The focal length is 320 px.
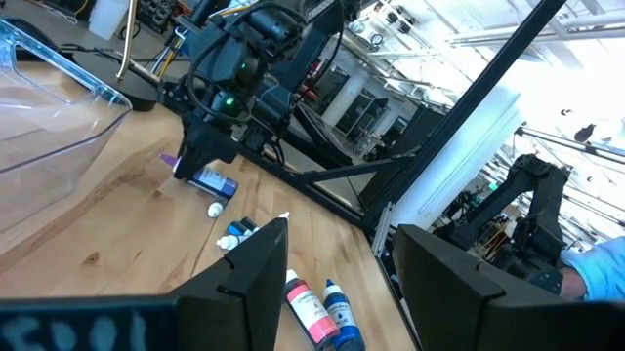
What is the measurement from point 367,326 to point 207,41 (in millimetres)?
398

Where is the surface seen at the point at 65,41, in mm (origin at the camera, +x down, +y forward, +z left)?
(-233, 523, 416)

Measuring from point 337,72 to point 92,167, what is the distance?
4.07 meters

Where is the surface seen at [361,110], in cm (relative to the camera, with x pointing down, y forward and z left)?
(-90.7, 410.7, -60.6)

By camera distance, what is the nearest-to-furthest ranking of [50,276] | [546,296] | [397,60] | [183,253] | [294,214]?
1. [546,296]
2. [50,276]
3. [183,253]
4. [294,214]
5. [397,60]

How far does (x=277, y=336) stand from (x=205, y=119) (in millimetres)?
243

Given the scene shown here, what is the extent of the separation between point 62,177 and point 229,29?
224 millimetres

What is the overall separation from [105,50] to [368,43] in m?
4.34

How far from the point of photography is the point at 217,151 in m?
0.38

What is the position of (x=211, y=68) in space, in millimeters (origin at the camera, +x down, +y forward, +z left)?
(-124, 348, 114)

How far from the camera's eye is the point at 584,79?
129.78 inches

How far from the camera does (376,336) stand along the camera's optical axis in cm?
40.4

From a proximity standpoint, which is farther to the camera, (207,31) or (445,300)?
(207,31)

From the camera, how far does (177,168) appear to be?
0.40 metres

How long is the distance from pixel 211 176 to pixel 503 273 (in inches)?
15.79

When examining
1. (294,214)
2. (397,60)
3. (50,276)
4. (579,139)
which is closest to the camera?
(50,276)

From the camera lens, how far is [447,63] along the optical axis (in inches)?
167.42

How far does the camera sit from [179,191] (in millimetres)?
398

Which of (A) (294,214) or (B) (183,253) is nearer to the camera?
(B) (183,253)

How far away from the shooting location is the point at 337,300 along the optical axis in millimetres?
355

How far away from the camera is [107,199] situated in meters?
0.31

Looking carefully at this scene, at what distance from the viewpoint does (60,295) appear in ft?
0.71

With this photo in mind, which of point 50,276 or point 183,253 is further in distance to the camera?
point 183,253
